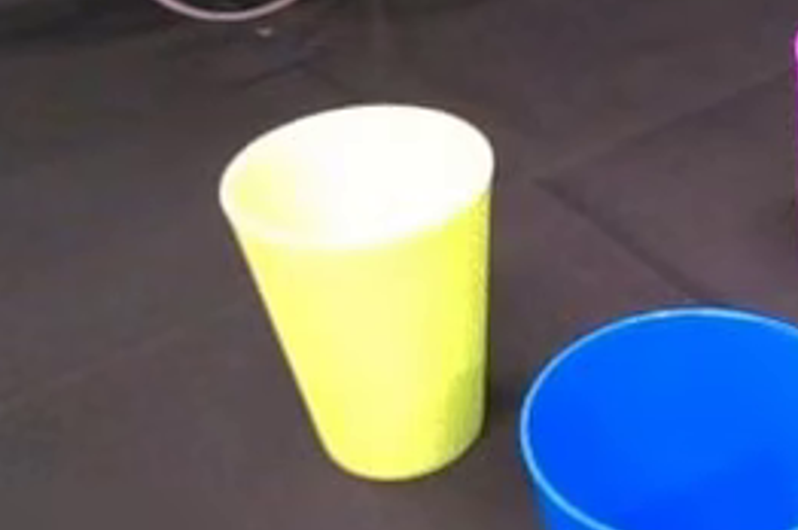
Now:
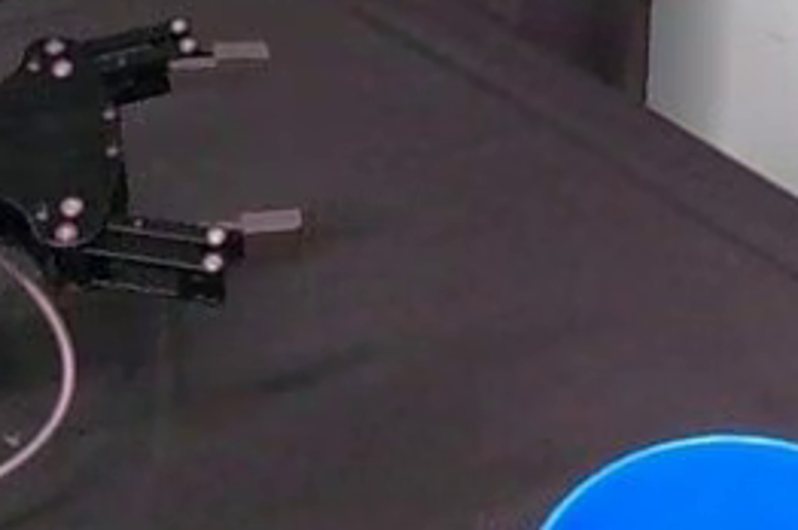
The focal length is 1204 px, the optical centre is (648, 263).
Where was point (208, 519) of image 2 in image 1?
[426, 66]
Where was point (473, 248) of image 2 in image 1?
out of view
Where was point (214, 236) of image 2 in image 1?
out of view
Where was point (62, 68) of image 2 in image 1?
out of view
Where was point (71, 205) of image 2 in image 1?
out of view
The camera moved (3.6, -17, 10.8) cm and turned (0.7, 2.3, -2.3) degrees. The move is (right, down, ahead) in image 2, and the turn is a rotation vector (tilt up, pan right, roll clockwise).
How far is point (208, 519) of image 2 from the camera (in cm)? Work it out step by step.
In image 1: (426, 66)
Lens distortion: small
Without the rotation = (426, 66) rotated by (-0.7, -2.3, 2.3) degrees = (384, 70)
Parallax in y = 70 - 519 = -449 px
Pixels from centre = 70 - 263 = -193 px
Depth = (focal length · move down - pixels from centre · move ahead) / parallax = (1204 · (-17) - (-193) · 10.8) / (-449) = (-20468 - (-2084.4)) / (-449) = -18383.6 / (-449) = 40.9 cm
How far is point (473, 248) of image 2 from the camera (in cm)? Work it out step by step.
In image 1: out of view, so can't triangulate
Depth by eye ≈ 55.0 cm
